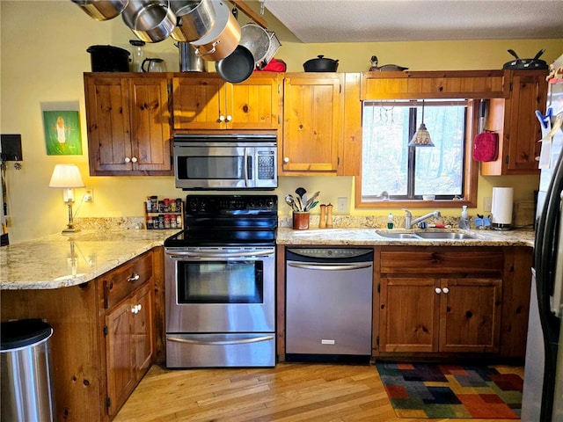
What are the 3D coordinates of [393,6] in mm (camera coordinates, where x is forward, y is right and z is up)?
(2393, 736, 1343)

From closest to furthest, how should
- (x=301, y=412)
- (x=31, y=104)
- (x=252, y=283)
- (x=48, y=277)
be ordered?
(x=48, y=277) → (x=301, y=412) → (x=252, y=283) → (x=31, y=104)

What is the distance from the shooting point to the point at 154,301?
2.54 metres

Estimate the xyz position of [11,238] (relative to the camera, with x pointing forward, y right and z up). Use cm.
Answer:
(321, -237, -24)

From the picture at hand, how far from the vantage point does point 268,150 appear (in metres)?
2.74

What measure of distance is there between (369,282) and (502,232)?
3.83ft

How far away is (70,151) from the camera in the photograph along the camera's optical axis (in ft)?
10.2

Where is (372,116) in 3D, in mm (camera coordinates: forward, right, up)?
(3156, 789, 819)

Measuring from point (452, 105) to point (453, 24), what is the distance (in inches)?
25.4

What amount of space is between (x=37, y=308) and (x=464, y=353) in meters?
2.68

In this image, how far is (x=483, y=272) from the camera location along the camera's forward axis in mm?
2531

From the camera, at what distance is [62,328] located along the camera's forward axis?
1.79m

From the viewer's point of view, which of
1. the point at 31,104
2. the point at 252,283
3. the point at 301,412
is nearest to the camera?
the point at 301,412

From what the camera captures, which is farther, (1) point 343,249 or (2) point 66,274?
(1) point 343,249

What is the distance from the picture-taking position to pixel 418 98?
2.75 m

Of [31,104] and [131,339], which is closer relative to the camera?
[131,339]

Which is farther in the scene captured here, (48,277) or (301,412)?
(301,412)

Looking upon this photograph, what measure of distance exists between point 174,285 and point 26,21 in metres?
2.58

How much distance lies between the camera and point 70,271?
5.64 ft

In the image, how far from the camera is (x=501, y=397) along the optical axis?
7.27 feet

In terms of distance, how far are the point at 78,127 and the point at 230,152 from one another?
55.5 inches

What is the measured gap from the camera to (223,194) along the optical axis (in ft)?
10.1

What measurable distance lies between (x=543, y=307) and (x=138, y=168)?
266 centimetres
